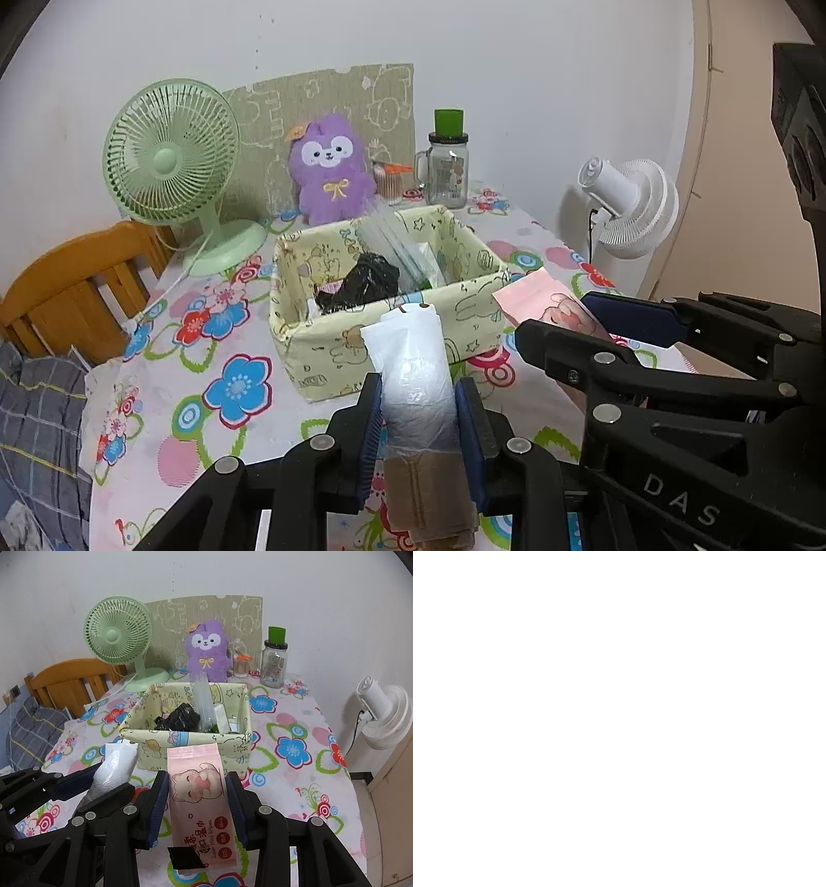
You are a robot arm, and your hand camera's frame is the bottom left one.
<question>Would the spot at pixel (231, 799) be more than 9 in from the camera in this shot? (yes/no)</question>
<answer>no</answer>
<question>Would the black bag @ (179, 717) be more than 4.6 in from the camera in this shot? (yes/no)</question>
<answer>yes</answer>
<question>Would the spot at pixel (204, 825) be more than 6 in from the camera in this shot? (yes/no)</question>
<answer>no</answer>
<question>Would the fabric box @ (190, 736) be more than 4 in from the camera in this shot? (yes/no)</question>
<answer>yes</answer>
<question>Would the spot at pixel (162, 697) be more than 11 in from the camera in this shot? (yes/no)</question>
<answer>yes</answer>
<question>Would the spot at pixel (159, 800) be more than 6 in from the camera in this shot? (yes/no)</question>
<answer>no</answer>
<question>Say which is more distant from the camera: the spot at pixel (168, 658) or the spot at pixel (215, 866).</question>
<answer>the spot at pixel (168, 658)</answer>
